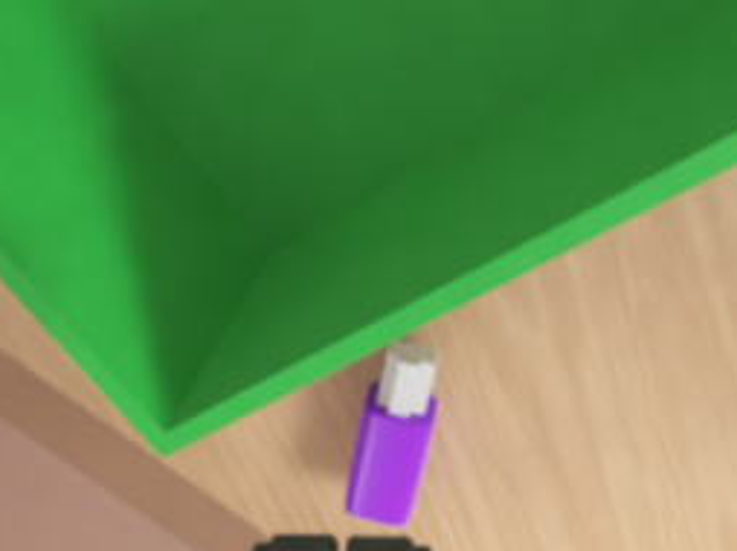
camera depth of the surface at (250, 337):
16 centimeters
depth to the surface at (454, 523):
24 centimeters
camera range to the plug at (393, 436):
21 centimeters
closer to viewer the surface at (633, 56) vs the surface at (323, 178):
the surface at (633, 56)
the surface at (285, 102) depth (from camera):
18 centimeters
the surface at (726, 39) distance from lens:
13 centimeters
